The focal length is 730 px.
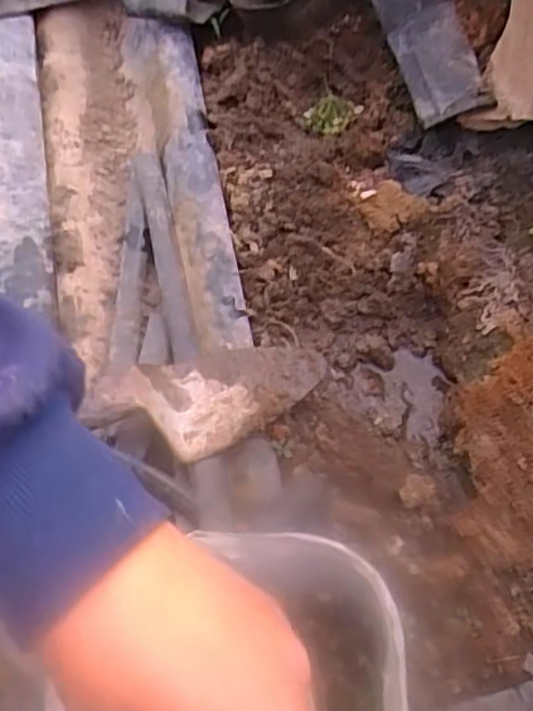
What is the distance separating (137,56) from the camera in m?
0.73

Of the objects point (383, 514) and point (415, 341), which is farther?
point (415, 341)

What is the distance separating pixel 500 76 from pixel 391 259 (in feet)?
0.55

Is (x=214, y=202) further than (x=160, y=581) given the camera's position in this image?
Yes

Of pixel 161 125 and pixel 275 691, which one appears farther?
pixel 161 125

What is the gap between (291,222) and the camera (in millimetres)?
622

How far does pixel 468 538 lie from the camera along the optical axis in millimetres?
490

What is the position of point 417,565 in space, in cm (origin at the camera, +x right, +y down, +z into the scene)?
(10.5, 14.6, 49.7)

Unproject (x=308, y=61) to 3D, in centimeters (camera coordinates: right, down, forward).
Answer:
(4.0, -27.7, 69.9)

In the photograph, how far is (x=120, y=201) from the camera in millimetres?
679

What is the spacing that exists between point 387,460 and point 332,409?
59 millimetres

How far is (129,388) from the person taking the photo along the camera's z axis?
1.665 feet

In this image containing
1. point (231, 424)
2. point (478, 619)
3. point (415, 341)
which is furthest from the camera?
point (415, 341)

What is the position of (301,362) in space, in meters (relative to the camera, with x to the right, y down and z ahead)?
(0.027, 0.005, 0.545)

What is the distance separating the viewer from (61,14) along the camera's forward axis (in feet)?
2.46

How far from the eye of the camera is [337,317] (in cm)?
58.6

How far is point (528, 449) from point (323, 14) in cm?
44.0

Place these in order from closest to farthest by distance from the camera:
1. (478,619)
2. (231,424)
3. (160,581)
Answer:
(160,581), (478,619), (231,424)

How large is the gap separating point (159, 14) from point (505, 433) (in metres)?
0.49

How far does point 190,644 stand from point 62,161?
0.57 meters

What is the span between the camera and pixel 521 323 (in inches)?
20.48

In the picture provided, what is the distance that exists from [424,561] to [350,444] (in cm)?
9.7

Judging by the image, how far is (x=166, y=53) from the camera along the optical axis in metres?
0.69
